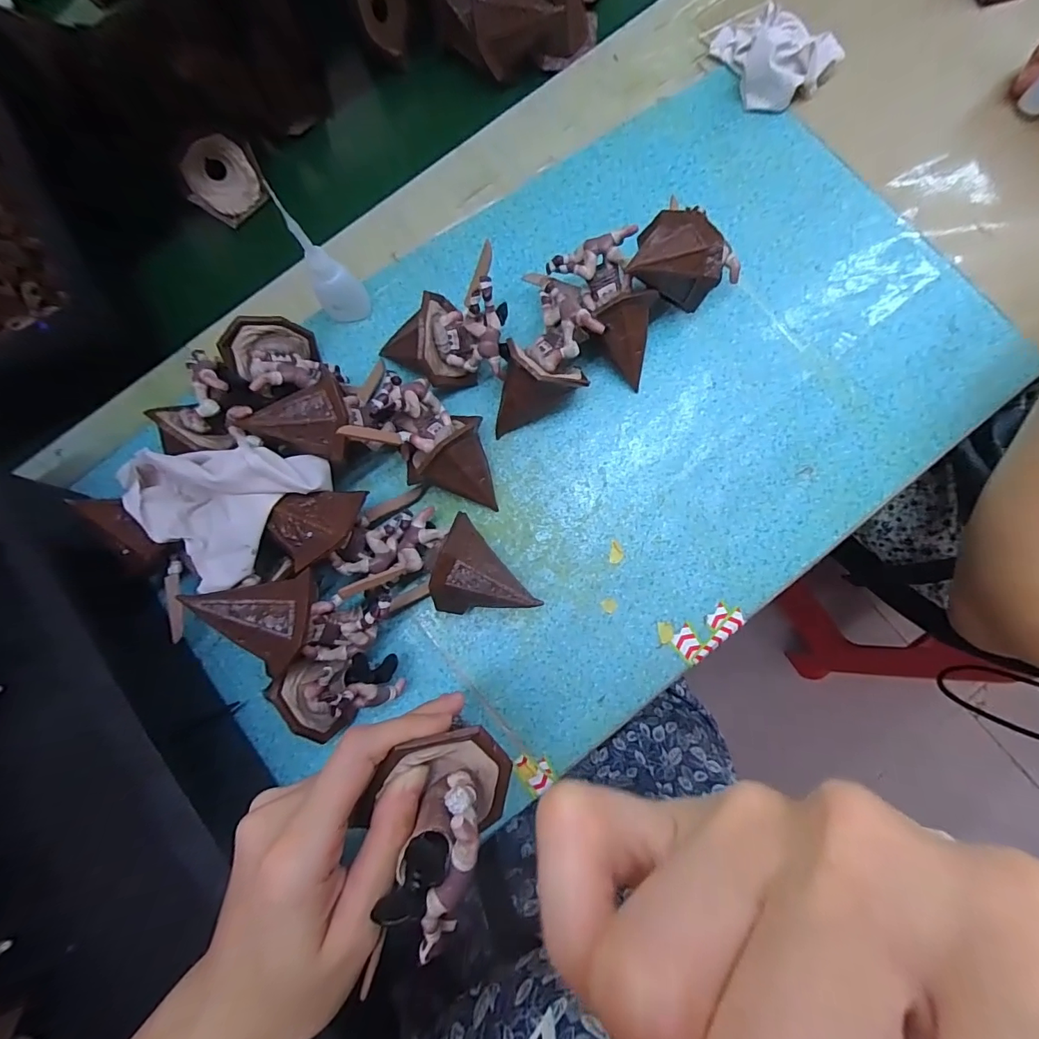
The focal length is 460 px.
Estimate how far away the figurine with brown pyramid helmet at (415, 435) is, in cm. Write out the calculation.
Edges: (345, 386), (495, 493)
Actual span ≈ 12.8 cm
Span in the image = √((495 - 345)² + (493 - 386)²) = 184 px
Distance from the camera = focal length · actual span / span in the image = 460 · 12.8 / 184 = 32.0 cm
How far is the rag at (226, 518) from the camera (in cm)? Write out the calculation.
Edges: (120, 482), (333, 482)
Actual span ≈ 13.8 cm
Span in the image = 333 - 120 = 213 px
Distance from the camera = focal length · actual span / span in the image = 460 · 13.8 / 213 = 29.8 cm
